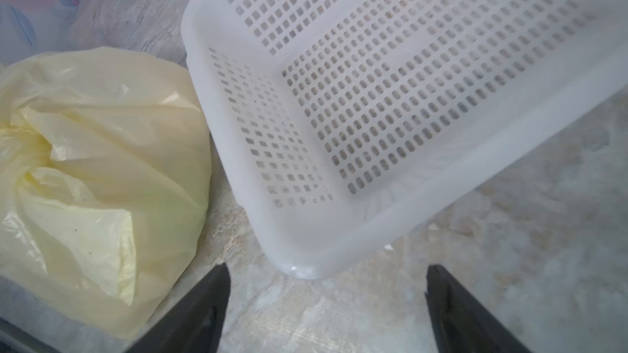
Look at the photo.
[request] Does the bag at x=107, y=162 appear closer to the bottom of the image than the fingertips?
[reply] no
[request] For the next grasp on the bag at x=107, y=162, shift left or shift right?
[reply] left
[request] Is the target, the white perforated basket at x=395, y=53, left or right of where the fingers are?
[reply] right
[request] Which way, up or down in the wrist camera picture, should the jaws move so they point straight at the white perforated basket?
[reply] up
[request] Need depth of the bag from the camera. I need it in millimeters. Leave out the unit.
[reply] 198
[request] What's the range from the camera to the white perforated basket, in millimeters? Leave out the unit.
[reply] 269
